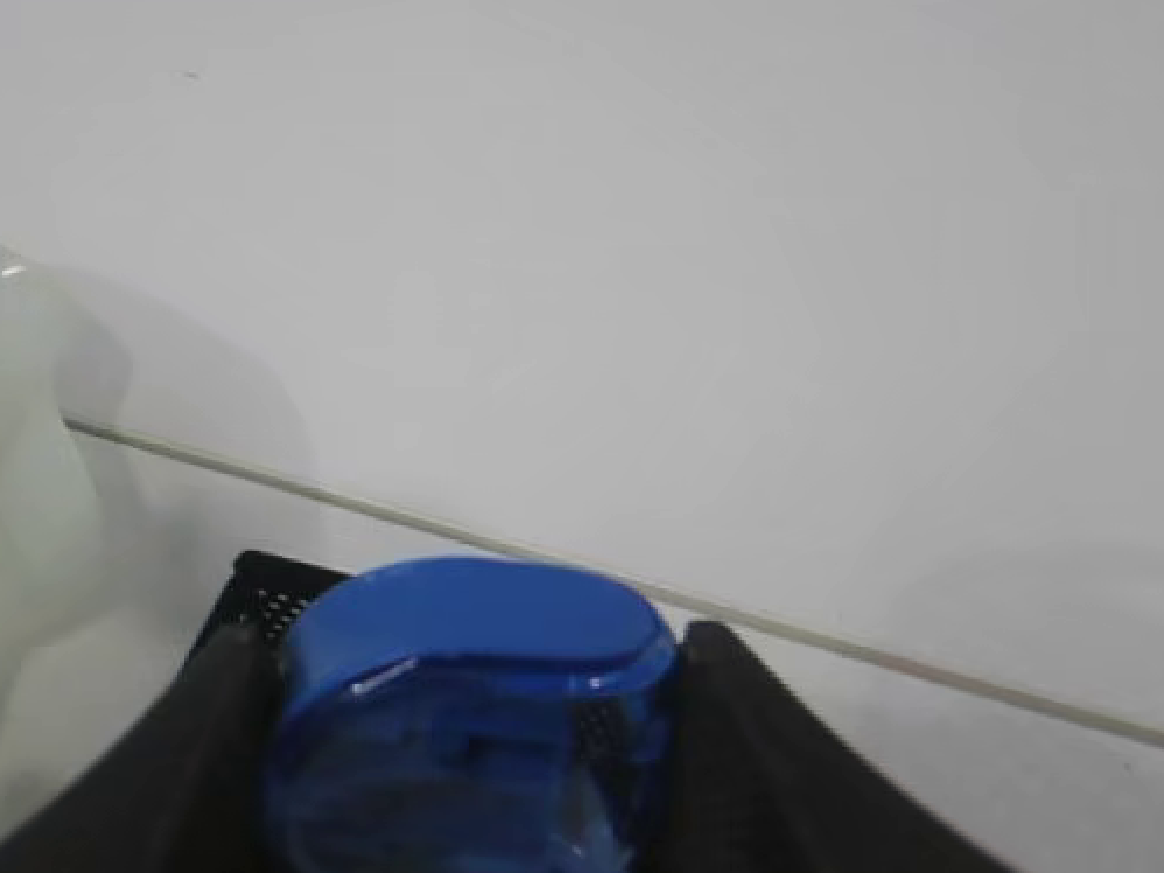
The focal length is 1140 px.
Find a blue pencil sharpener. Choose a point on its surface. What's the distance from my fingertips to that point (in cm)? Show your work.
Where the fingertips would meet: at (462, 655), depth: about 12.1 cm
Blue pencil sharpener: at (465, 762), depth: about 10.9 cm
Ahead = object depth - fingertip depth = 10.9 - 12.1 = -1.2 cm
Right of the fingertips: about 0.0 cm
Down from the fingertips: about 0.8 cm
Total distance = sqrt(ahead^2 + right^2 + down^2) = sqrt((-1.2)^2 + 0.0^2 + 0.8^2) = 1.4 cm
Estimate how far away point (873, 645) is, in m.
0.274
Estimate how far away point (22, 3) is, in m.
0.452
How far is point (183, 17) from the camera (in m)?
0.446
